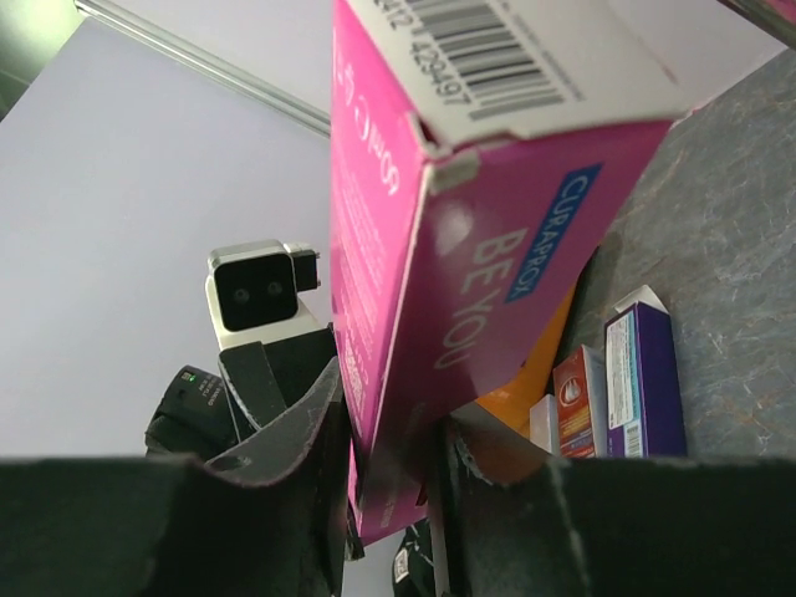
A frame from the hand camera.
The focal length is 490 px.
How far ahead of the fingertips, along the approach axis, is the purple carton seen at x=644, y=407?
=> Approx. 4.6 in.
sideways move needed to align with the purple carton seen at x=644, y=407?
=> That's 8.5 in right.
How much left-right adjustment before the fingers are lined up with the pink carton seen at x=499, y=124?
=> 0.5 in right, more or less.
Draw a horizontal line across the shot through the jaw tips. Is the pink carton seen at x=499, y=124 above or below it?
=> The pink carton seen at x=499, y=124 appears above the jaw tips in the shot.
